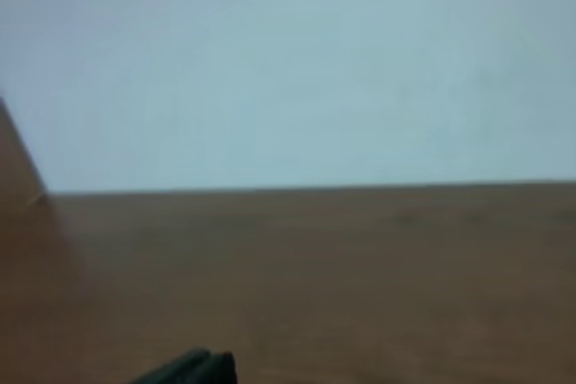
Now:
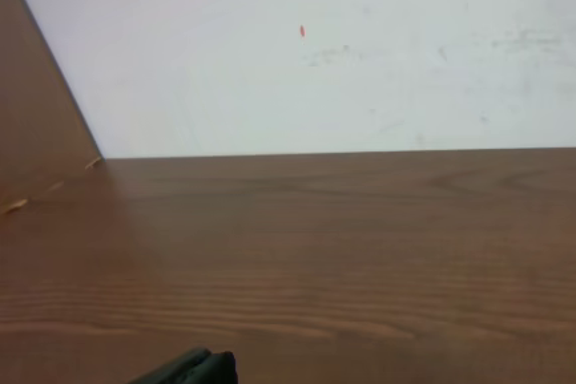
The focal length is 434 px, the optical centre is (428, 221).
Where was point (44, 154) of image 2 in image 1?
out of view
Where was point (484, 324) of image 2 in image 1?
[449, 370]
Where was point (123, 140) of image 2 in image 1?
[70, 174]
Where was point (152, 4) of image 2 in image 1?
[107, 37]
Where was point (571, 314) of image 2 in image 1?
[537, 356]
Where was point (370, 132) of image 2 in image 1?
[334, 167]
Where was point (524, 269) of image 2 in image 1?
[490, 309]
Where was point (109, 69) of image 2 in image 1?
[58, 102]
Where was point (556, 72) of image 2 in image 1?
[518, 110]
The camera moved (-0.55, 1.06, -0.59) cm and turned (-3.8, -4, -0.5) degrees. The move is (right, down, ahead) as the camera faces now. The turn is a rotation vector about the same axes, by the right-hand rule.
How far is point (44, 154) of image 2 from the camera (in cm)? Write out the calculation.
In image 1: out of view, so can't triangulate
Depth ~ 56.6 cm
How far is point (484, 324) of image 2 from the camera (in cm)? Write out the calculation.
In image 1: (449, 370)
Lens distortion: small
Corrected for the turn = (449, 370) rotated by (3.8, 4, 0.5) degrees = (478, 340)
Disparity in y = 340 - 324 = 16 px
Pixels from centre = 340 - 221 = 119 px
Depth = (focal length * move down - pixels from centre * move ahead) / disparity = (434 * 1.06 - 119 * (-0.59)) / 16 = (460.04 - (-70.21)) / 16 = 530.25 / 16 = 33.1 cm
